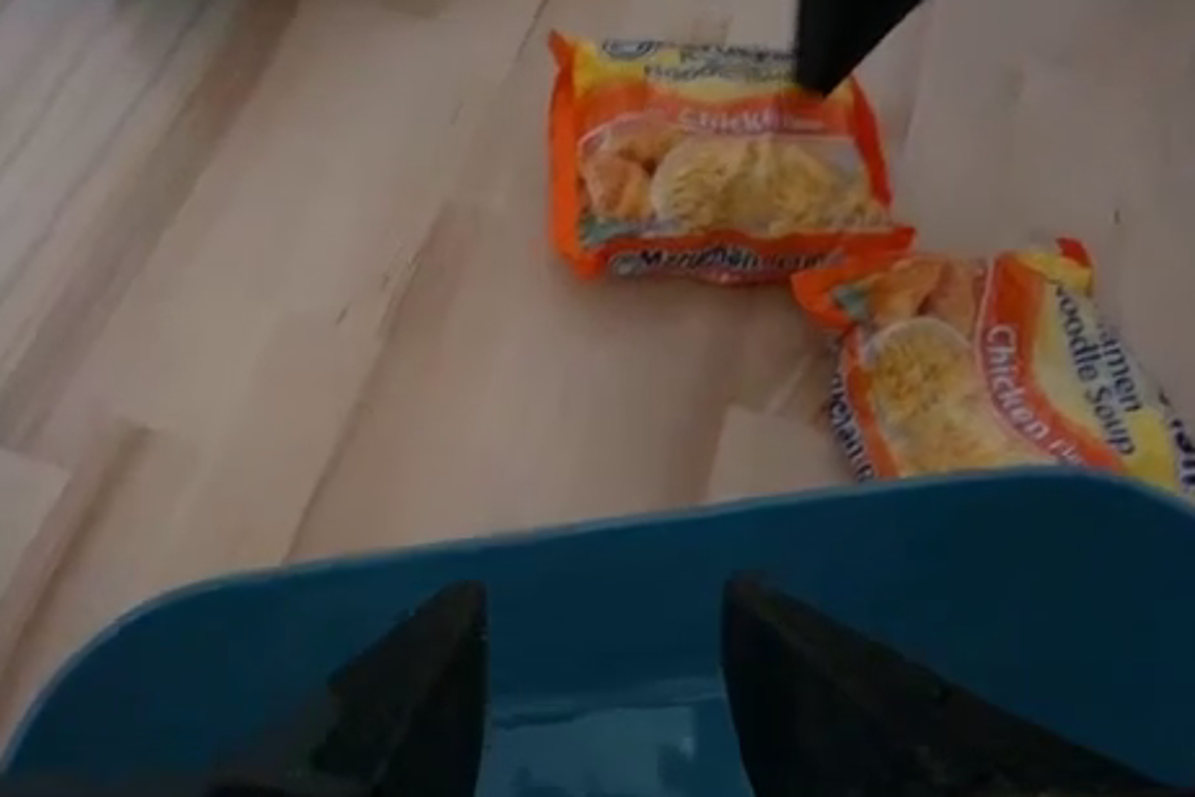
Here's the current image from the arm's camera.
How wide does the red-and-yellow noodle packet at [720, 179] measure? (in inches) 5.3 in
